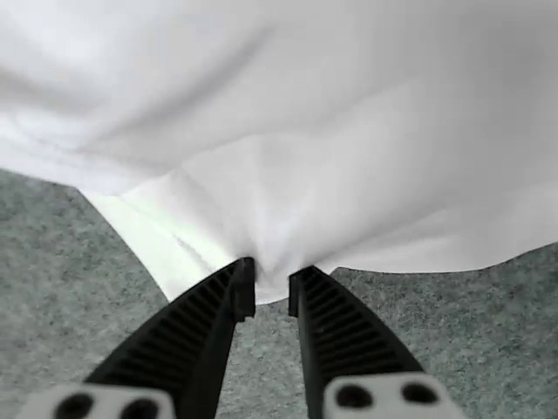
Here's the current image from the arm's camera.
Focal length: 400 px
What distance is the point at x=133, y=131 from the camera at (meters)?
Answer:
In camera coordinates, the point at x=133, y=131 has a depth of 0.114 m.
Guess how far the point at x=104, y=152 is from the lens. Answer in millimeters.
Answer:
Seen from the camera, the point at x=104, y=152 lies at a depth of 116 mm.
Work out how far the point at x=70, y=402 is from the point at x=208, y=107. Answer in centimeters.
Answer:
distance from the point at x=70, y=402 to the point at x=208, y=107 is roughly 7.9 cm
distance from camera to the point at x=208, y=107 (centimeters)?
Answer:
The estimated depth of the point at x=208, y=107 from the camera is 11.5 cm.
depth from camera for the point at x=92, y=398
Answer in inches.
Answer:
The z-distance from the camera to the point at x=92, y=398 is 2.8 in.
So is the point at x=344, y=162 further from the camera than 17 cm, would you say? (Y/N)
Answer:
N
